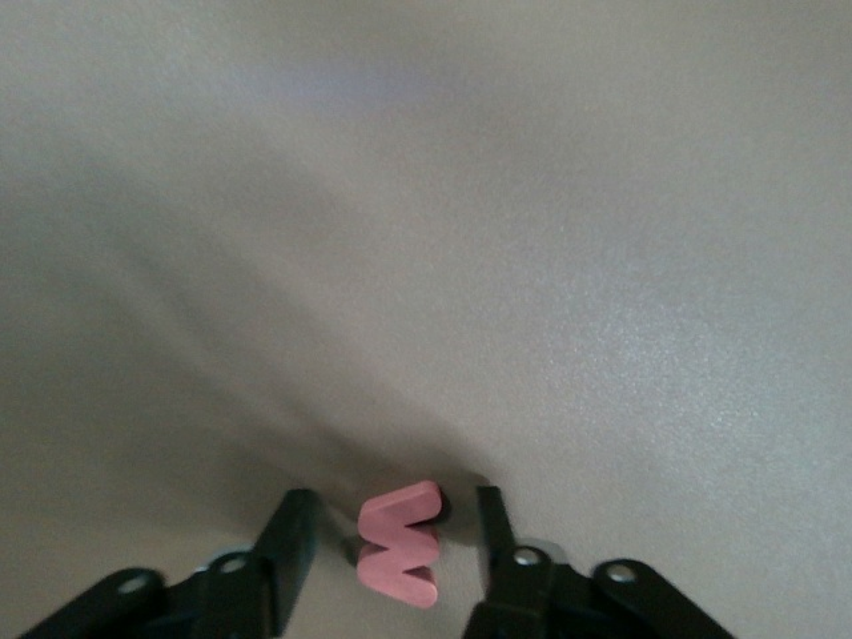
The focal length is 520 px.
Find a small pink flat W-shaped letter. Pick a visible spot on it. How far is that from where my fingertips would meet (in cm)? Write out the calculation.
Where the fingertips would meet: at (395, 509), depth ≈ 16.4 cm
Small pink flat W-shaped letter: at (398, 542), depth ≈ 15.2 cm
Forward = object depth - fingertip depth = 15.2 - 16.4 = -1.2 cm
Right of the fingertips ≈ 0.2 cm
Down from the fingertips ≈ 0.5 cm
Straight-line distance = √(forward² + right² + down²) = √((-1.2)² + 0.2² + 0.5²) = 1.3 cm
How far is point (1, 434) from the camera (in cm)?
15.2
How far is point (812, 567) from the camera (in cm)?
16.4
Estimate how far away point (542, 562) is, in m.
0.112
